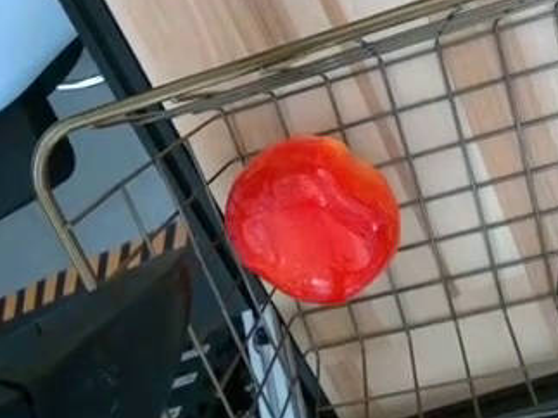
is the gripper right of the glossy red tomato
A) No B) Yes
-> B
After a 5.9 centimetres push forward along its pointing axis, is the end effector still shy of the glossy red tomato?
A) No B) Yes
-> B
